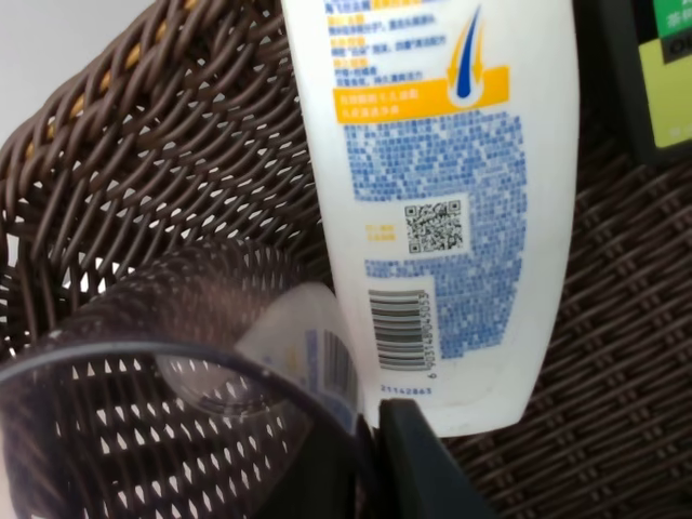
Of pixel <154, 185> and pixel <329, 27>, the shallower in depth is pixel <329, 27>.
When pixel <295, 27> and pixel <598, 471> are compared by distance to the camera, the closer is pixel <295, 27>.
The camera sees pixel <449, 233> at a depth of 150 millimetres.
